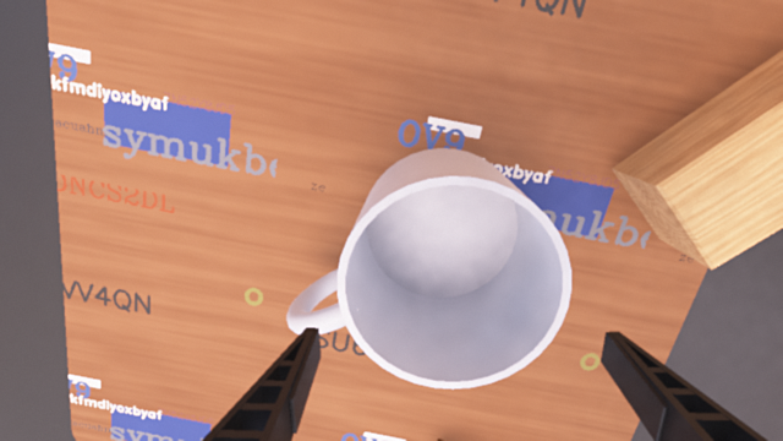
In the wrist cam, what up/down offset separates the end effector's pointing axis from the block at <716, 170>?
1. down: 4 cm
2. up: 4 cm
2
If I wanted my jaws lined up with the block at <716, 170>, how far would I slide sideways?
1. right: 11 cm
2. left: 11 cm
1
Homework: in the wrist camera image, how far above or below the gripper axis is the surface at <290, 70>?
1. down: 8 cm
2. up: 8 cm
2
